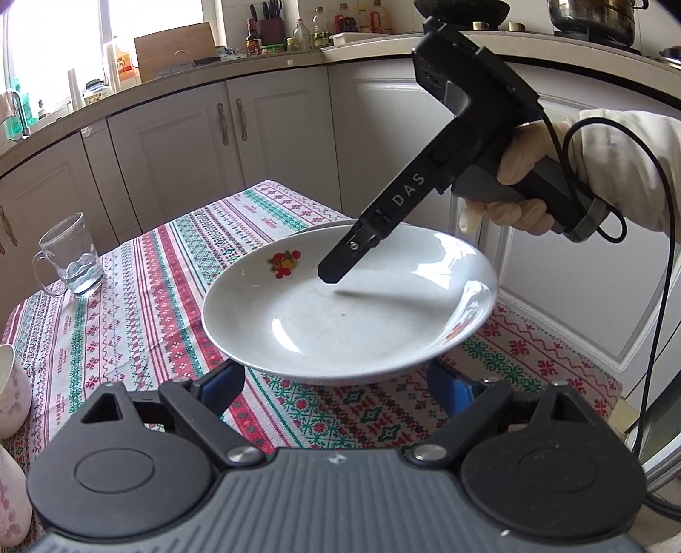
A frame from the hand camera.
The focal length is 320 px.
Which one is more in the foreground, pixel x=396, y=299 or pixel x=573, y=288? pixel x=396, y=299
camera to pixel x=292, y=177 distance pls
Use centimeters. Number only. 109.9
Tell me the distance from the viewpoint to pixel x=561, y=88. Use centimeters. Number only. 41.8
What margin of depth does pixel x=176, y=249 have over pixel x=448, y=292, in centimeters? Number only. 22.2
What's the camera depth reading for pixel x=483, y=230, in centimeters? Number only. 76.9
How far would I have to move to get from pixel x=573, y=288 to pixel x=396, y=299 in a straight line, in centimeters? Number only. 66.9
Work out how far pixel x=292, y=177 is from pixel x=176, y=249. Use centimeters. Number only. 78.0
